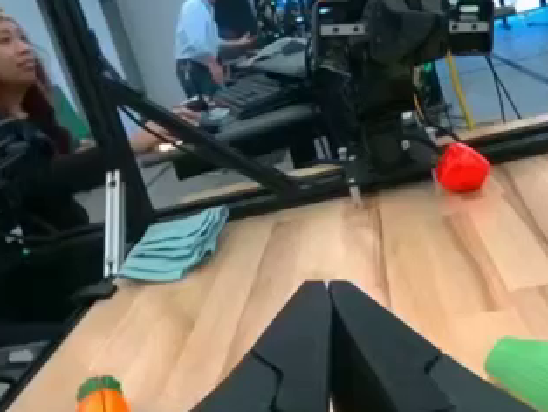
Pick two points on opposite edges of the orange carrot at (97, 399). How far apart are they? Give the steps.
Real size ≈ 3.4 cm
Opposite edges: (77, 399), (124, 399)
Apparent size = 124 - 77 = 47 px
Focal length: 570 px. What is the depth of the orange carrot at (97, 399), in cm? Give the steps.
Distance = focal length × real size / apparent size = 570 × 3.4 / 47 = 41.2 cm
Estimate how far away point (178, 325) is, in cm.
53.9
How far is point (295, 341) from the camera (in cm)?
7.8
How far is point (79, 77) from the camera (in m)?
0.741
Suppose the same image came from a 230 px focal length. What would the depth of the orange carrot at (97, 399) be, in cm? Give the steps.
Distance = focal length × real size / apparent size = 230 × 3.4 / 47 = 16.6 cm
